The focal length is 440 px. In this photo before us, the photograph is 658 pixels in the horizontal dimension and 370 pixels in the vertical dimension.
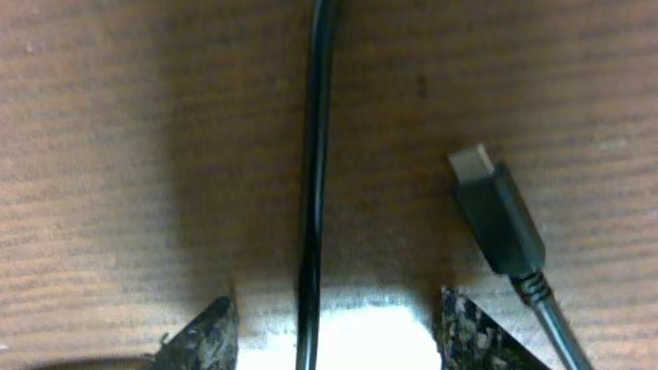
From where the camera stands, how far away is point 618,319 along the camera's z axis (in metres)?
0.10

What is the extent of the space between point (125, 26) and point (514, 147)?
0.265ft

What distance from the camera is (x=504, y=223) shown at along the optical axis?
0.08m

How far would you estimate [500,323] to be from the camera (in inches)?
3.89

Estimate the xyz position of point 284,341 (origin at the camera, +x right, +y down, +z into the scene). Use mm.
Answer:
(-11, 37, 104)

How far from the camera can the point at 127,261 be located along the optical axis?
0.328ft

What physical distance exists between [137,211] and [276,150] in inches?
1.37

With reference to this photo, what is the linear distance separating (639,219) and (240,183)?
84 millimetres

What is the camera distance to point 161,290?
10.2cm

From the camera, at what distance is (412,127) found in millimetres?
87

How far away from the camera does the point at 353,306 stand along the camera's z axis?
0.327 ft

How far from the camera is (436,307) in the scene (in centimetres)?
9.9

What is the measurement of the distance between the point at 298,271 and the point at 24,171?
2.54 inches

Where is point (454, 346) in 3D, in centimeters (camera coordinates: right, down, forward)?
(2.6, 3.4, 9.1)

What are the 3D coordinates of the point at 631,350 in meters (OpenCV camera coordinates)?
(0.070, 0.038, 0.099)

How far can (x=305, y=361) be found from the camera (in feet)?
0.34

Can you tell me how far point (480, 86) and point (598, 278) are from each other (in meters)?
0.05
